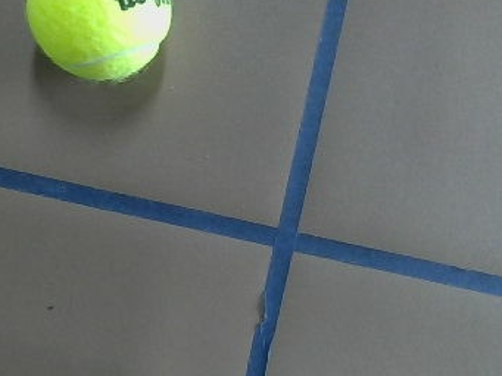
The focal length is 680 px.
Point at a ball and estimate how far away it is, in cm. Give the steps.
Pixel: (99, 0)
Endpoints: (27, 4), (171, 4)
Size in pixels = 171 − 27 = 144 px
Actual size ≈ 6.5 cm
Depth = focal length × actual size / size in pixels = 680 × 6.5 / 144 = 30.7 cm
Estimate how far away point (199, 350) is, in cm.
34.7
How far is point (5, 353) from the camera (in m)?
0.349
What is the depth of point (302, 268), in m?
0.349
